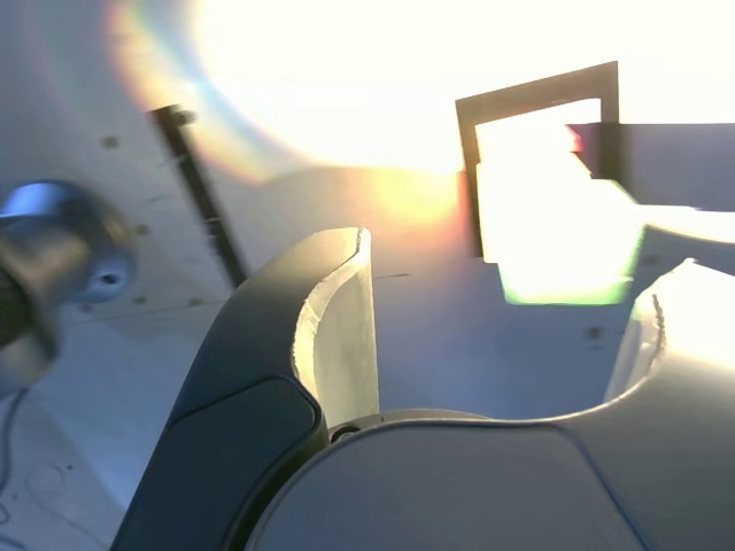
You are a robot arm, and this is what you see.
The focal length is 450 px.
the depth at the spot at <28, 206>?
around 33.5 cm

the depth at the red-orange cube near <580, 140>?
around 26.3 cm

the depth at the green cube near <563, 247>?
around 29.8 cm

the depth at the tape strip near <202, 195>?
around 32.3 cm

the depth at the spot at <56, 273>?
around 31.4 cm

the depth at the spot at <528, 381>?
around 35.8 cm

